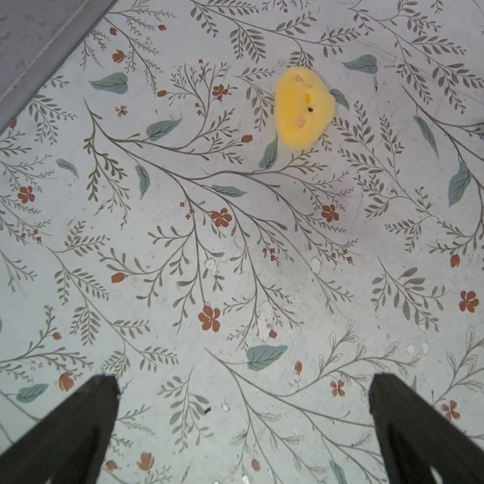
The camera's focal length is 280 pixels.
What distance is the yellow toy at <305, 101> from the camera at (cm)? The camera sees the yellow toy at <305, 101> at a depth of 21.6 cm.
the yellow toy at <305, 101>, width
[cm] The span of the yellow toy at <305, 101> from edge to edge is 4.7 cm.
